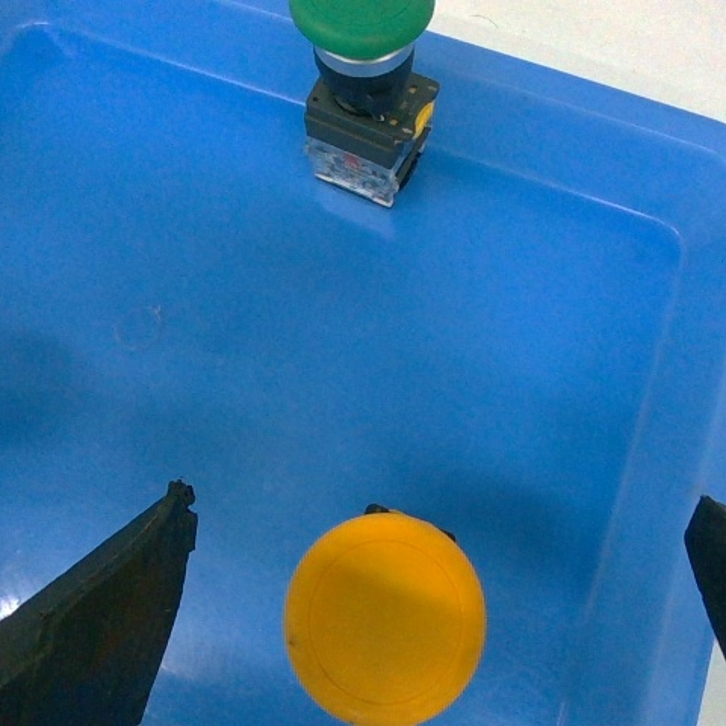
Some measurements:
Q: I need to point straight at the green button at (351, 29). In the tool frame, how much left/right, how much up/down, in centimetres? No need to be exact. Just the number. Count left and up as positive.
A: (+2, +7)
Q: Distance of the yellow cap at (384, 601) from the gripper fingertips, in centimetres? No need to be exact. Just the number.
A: 2
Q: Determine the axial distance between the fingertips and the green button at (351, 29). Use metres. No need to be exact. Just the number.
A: 0.10
